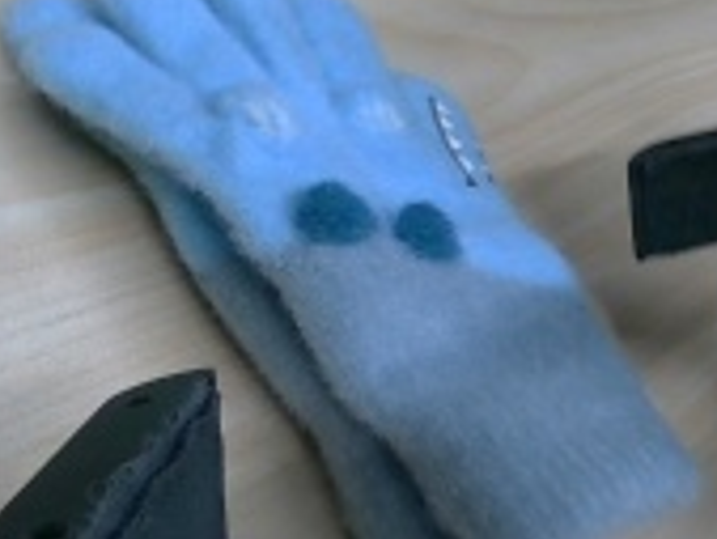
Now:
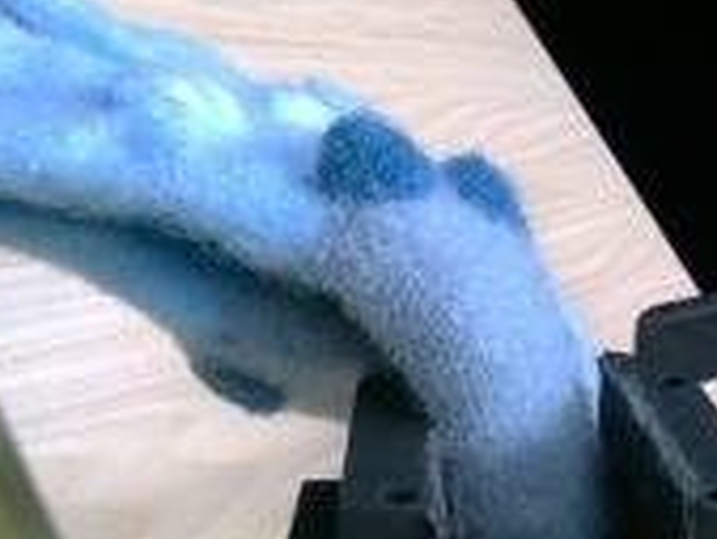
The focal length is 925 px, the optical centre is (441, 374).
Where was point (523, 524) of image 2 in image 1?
moved
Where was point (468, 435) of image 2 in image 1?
moved
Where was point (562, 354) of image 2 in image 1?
moved
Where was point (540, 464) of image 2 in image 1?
moved
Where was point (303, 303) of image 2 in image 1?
moved
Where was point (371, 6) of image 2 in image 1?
out of view
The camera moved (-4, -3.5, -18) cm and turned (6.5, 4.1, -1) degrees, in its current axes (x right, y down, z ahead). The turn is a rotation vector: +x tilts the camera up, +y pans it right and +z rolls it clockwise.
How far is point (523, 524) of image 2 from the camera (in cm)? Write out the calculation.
Same point in image 1: it moved, so can't triangulate
Depth ≈ 9.1 cm
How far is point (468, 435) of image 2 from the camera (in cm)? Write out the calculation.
Same point in image 1: it moved, so can't triangulate
Depth ≈ 9.2 cm
